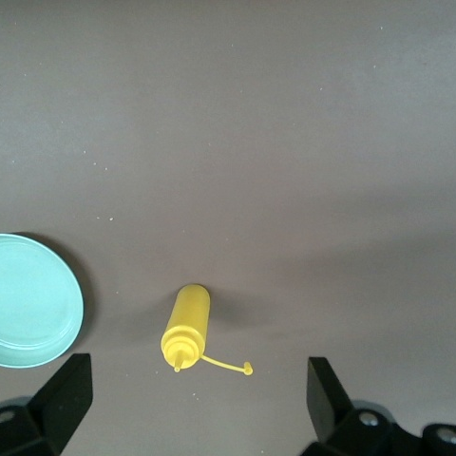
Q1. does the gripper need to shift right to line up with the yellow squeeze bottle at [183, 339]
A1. No

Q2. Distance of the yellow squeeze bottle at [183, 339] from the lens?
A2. Approximately 384 millimetres

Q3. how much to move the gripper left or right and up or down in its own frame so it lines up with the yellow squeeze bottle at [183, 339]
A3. Left by 33 millimetres, down by 80 millimetres

